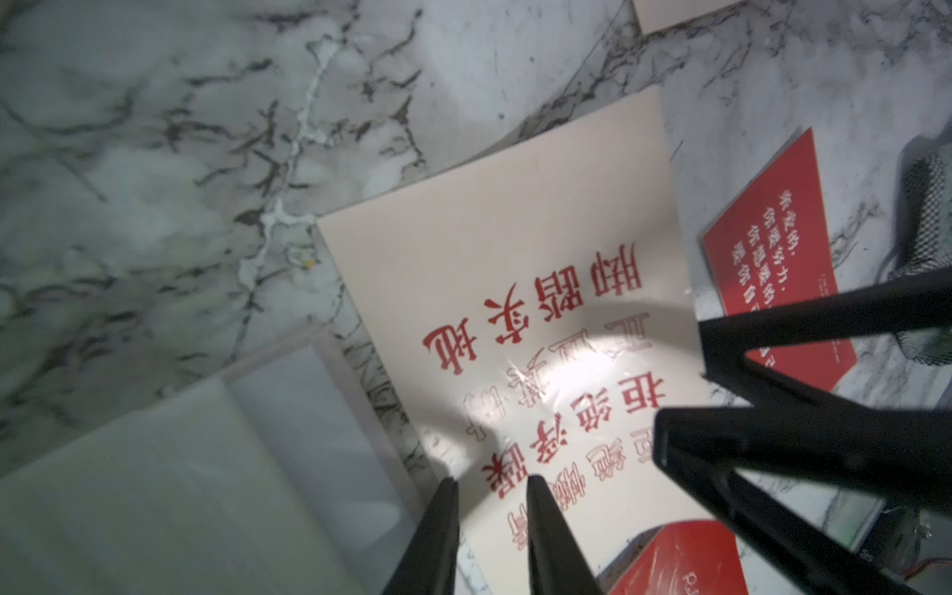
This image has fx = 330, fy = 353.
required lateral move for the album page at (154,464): Left.
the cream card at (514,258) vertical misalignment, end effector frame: 6 centimeters up.
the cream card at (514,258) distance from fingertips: 6 centimeters.
